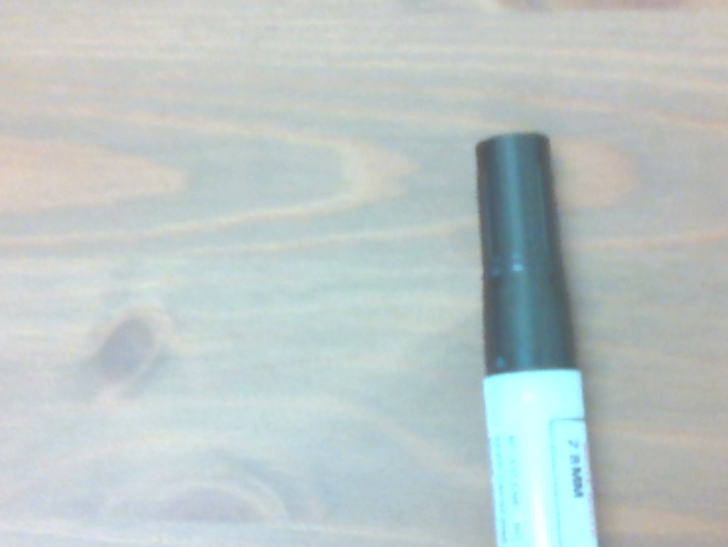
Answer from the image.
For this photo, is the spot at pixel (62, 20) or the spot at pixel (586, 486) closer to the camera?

The spot at pixel (586, 486).

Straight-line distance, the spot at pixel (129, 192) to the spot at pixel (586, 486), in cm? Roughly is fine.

9 cm.

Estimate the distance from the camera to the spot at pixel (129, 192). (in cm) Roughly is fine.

21 cm.

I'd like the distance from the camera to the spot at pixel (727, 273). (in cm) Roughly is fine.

20 cm.

